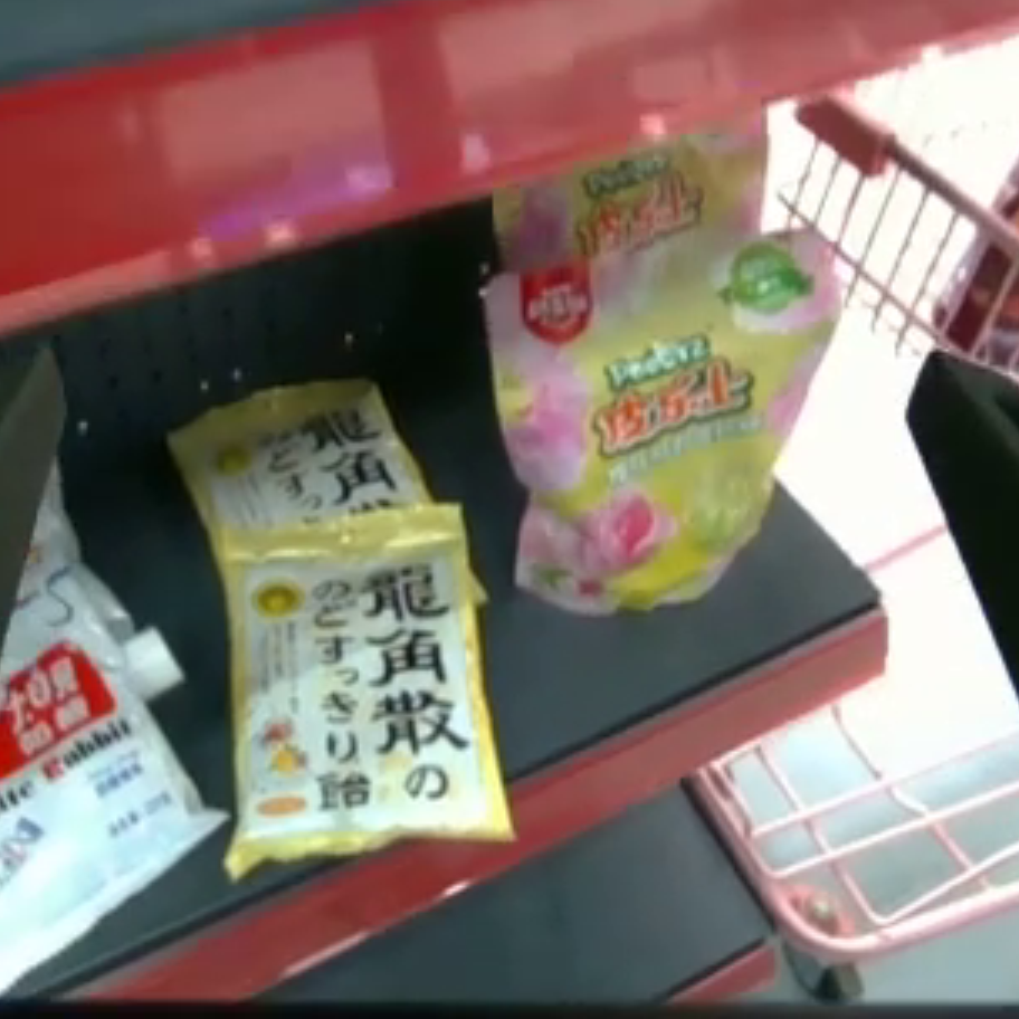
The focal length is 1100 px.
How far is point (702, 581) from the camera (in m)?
0.606
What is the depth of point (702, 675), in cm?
58.6
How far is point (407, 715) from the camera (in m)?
0.538
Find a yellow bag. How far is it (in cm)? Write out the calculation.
Pixel: (363, 732)
Endpoints: (237, 703), (480, 669)
Apparent size = sqrt((480 - 237)^2 + (703 - 669)^2) = 245 px
True size ≈ 12.2 cm
Distance from the camera = focal length * true size / apparent size = 1100 * 12.2 / 245 = 54.8 cm
